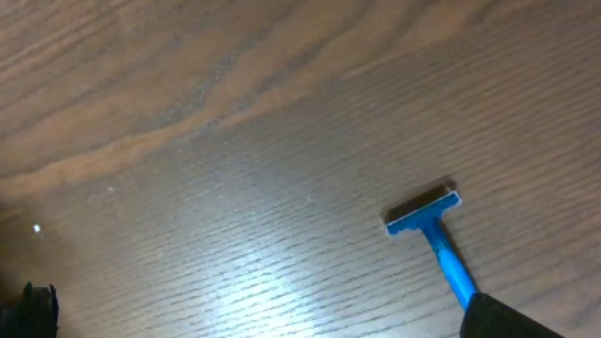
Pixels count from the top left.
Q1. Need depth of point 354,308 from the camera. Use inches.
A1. 10.0 in

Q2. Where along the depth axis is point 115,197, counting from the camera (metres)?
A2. 0.246 m

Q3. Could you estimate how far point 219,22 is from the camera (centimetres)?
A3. 22.4 cm

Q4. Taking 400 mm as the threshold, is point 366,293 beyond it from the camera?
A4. no

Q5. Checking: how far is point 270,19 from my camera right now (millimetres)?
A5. 223 mm

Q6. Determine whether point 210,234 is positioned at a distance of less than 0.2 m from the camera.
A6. no

